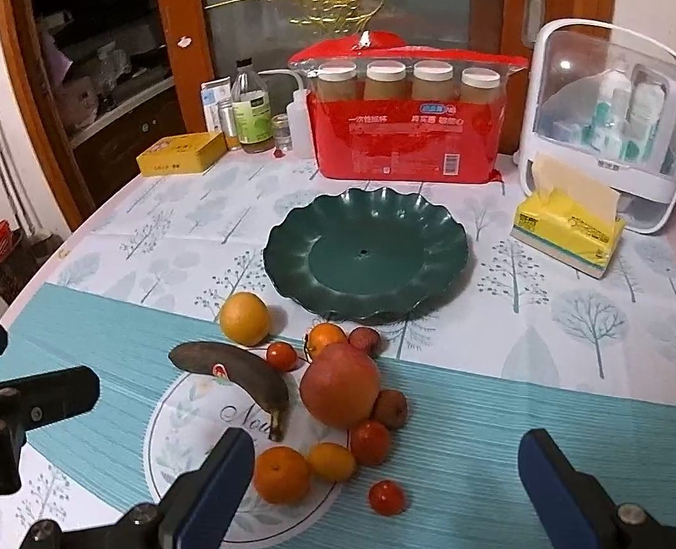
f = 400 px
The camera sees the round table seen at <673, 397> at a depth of 27.8 centimetres.
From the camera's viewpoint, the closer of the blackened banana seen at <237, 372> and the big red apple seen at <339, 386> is the big red apple.
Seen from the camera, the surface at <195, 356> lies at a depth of 36.0 centimetres.
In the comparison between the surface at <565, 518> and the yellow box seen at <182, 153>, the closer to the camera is the surface at <565, 518>.
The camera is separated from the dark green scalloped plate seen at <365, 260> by 47.1 centimetres.
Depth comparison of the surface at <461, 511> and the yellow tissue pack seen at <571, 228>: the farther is the yellow tissue pack seen at <571, 228>.
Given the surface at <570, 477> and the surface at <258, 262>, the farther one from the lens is the surface at <258, 262>.
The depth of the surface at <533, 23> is 52.6 centimetres.
